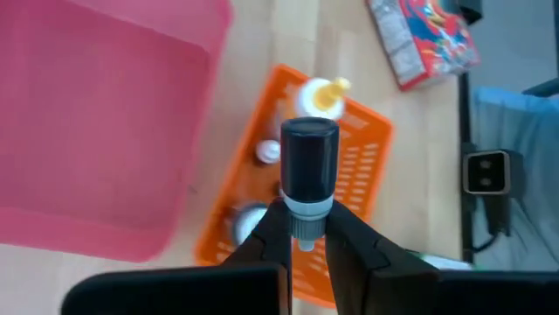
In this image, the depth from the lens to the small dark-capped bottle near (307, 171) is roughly 8.5 cm.
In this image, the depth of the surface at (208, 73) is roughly 25.1 cm.
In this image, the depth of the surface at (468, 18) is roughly 36.3 cm.
